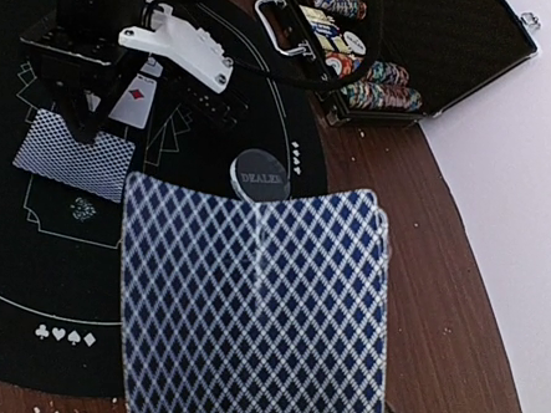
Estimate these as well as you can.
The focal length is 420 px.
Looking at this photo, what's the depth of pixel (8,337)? That's 218mm.
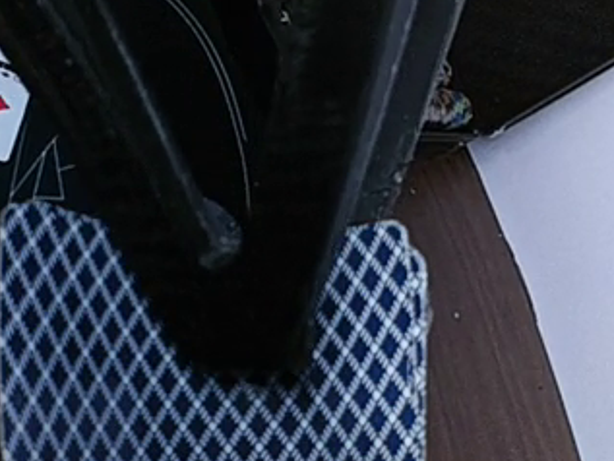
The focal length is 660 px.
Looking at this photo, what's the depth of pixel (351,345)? That's 82mm.
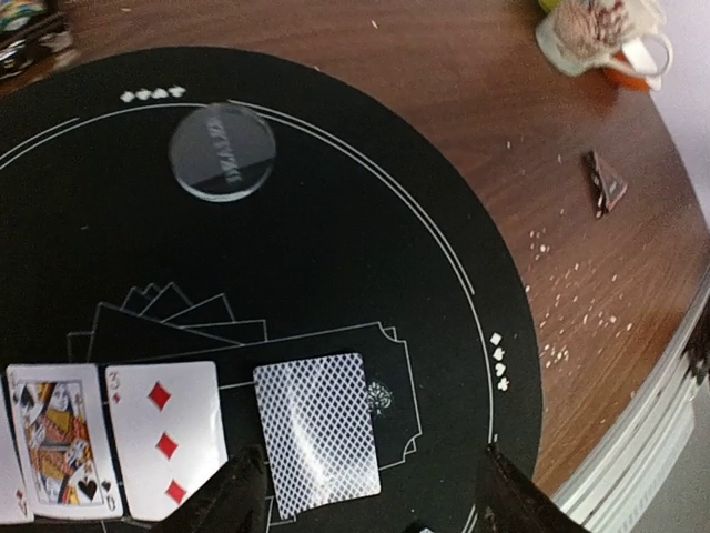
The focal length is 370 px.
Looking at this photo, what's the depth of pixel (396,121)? That's 244mm.
